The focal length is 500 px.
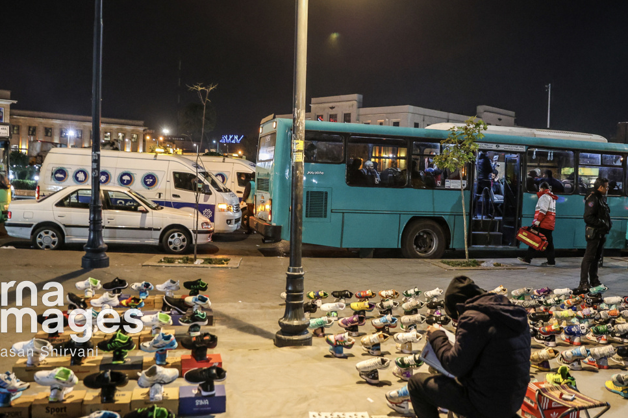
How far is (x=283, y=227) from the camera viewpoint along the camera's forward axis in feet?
38.5

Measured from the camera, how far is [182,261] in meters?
10.7

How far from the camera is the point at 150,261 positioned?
35.0ft

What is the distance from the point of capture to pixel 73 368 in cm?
449

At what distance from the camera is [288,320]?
19.6 ft

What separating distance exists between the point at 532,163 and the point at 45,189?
45.9 ft

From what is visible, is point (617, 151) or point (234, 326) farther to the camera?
point (617, 151)

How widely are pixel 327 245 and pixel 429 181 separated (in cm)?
313

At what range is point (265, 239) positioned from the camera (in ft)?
41.6

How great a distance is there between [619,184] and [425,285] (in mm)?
8516

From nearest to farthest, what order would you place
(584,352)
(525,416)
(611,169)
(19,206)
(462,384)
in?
(462,384)
(525,416)
(584,352)
(19,206)
(611,169)

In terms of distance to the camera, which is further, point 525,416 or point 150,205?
point 150,205

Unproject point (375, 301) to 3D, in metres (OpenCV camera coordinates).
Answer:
(1.01, 1.52, 8.28)

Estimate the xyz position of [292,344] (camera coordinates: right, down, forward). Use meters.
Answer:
(-0.25, 1.58, 5.87)

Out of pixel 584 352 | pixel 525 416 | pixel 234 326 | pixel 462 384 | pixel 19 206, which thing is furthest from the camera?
pixel 19 206

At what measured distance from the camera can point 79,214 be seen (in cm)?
1177

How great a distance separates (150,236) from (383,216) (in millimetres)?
5765

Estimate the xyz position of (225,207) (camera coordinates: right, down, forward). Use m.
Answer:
(-2.55, -0.05, 14.33)

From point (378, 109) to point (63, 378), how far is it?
206 feet

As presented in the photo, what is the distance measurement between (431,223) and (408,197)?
1.01 m

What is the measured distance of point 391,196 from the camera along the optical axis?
12622 mm

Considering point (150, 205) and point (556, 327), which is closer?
point (556, 327)

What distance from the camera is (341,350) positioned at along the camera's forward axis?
564cm
